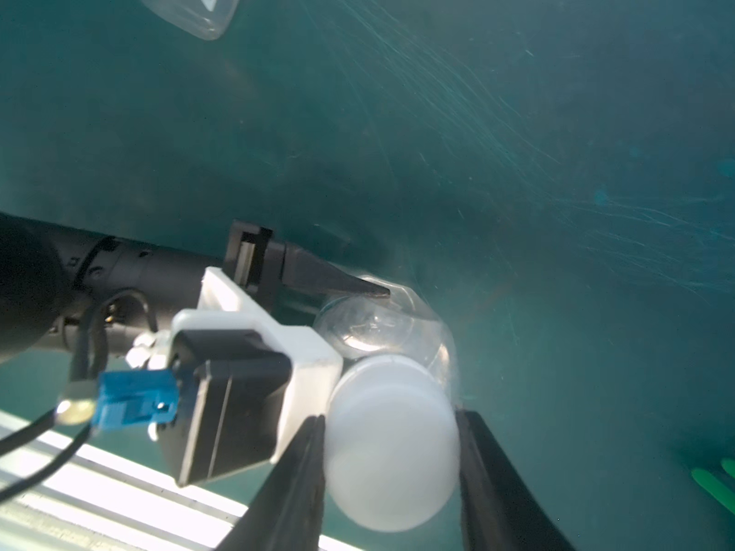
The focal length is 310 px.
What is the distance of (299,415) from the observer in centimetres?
10.7

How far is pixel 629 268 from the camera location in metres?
0.261

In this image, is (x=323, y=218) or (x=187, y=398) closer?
(x=187, y=398)

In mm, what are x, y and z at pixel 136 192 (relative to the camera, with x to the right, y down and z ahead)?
(-176, -60, 240)

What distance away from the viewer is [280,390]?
0.332 feet

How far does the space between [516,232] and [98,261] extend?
27.2 cm

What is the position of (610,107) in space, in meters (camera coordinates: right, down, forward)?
(0.208, -0.134, 0.248)

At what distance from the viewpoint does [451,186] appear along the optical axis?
24.9 cm

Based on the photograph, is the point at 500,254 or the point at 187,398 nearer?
the point at 187,398

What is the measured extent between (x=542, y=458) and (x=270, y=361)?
0.920 feet

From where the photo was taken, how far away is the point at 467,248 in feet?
0.833

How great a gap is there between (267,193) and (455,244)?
0.156m

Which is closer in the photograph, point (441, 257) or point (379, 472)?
point (379, 472)

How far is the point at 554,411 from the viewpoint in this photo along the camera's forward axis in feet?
0.882

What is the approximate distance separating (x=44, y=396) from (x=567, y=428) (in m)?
0.423

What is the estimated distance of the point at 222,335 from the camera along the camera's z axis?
0.344ft

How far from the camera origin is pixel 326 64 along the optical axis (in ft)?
0.778

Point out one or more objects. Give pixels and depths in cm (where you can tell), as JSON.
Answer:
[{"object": "white cap", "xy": [389, 444], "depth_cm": 8.7}, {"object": "round bottle", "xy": [369, 324]}]
